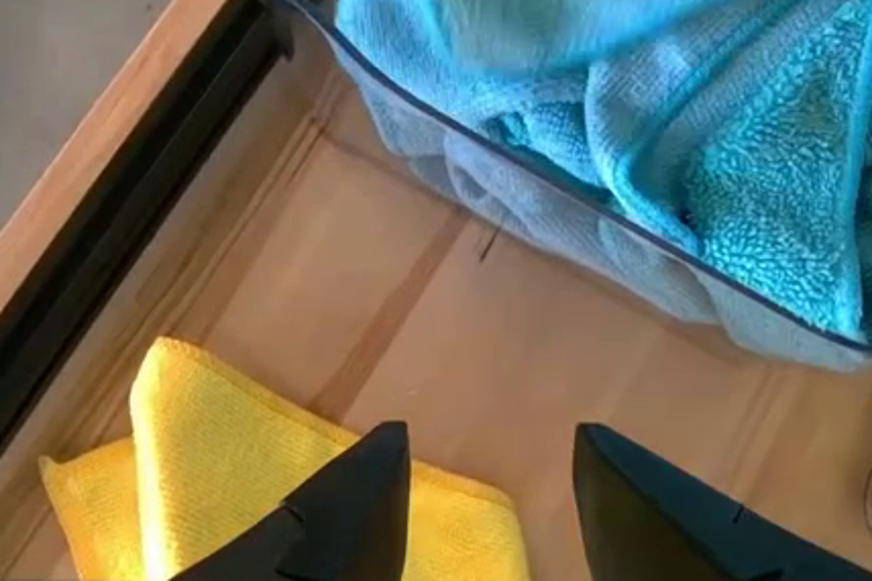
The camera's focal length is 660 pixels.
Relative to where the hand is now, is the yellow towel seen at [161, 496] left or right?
left
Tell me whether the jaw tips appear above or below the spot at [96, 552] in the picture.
above
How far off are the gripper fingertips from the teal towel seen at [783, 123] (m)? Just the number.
0.125
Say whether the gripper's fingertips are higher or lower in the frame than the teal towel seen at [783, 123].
lower
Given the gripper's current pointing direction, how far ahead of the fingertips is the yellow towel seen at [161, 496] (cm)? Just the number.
8.2
